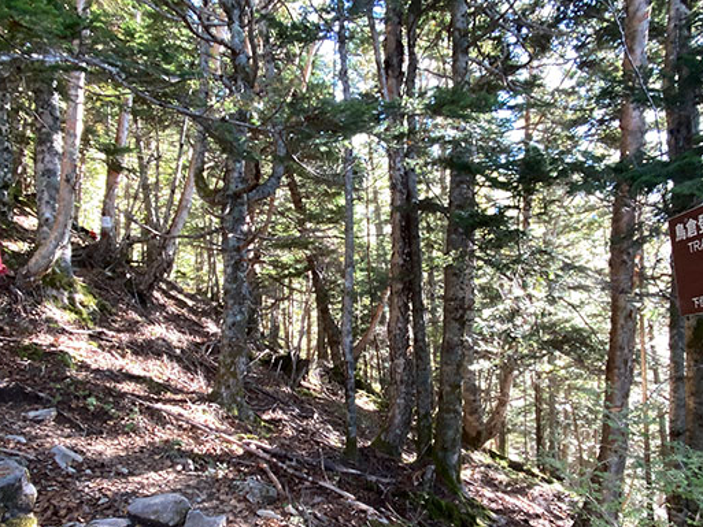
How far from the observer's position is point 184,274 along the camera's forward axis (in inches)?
851

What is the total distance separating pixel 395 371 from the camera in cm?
829

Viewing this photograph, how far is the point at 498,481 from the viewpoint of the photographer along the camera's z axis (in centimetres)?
1147

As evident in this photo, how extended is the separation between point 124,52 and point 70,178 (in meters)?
2.89

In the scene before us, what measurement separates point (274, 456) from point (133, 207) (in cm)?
1781

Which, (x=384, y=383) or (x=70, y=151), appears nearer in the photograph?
(x=70, y=151)

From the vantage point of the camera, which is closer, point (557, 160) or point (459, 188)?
point (557, 160)

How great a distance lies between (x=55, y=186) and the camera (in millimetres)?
9015

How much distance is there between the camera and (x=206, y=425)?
6856 mm

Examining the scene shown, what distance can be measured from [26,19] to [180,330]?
7.64m

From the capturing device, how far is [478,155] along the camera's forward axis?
7275 mm

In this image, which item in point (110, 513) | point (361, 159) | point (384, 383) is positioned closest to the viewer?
point (110, 513)

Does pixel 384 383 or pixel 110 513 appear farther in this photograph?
pixel 384 383

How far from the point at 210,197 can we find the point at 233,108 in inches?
152

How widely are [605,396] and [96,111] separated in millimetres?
13357

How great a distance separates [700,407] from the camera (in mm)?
6665

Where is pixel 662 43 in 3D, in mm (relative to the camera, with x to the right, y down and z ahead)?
(4711, -3281, 8307)

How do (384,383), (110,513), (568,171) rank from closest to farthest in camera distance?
(110,513)
(568,171)
(384,383)

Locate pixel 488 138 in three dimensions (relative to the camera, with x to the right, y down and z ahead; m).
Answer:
(1.76, -1.54, 6.98)

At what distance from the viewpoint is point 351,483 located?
21.9ft

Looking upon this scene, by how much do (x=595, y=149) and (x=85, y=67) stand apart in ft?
26.6

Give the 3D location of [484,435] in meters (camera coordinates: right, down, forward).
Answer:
(3.70, 4.80, 14.59)

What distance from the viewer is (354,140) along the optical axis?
6.94 m
